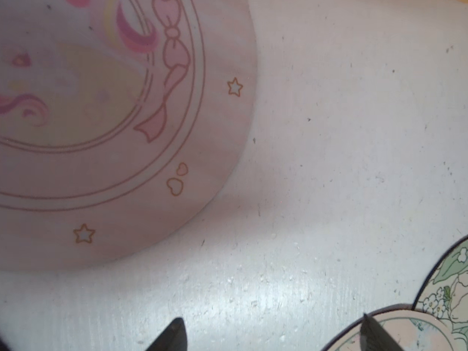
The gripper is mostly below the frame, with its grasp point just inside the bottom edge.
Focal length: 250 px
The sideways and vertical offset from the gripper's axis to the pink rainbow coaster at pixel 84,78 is 79 millimeters left and 81 millimeters up.
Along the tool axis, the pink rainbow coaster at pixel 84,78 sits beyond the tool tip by 54 millimeters.
